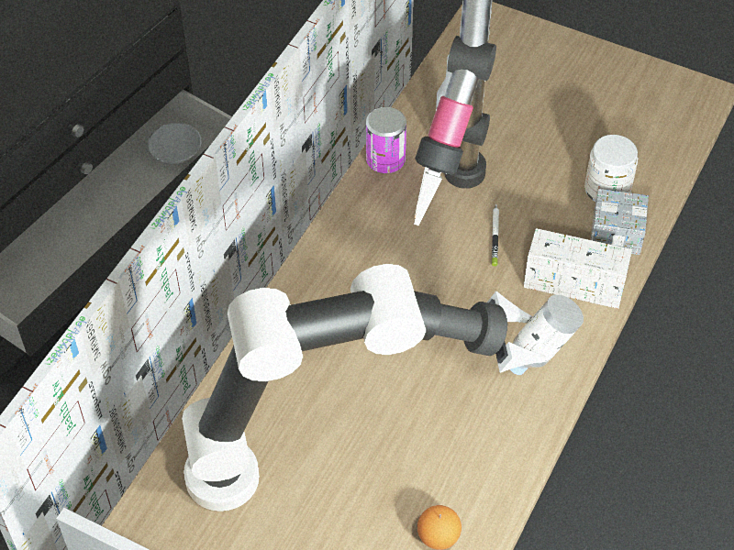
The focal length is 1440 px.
The estimated depth of the bottle @ [549, 329] from the camera is 213 centimetres.
Seen from the camera, the jar @ [611, 165] lies at a depth of 256 centimetres.
The can @ [385, 139] appears at a camera distance of 261 centimetres.
The box @ [577, 268] has a depth from the camera of 245 centimetres.
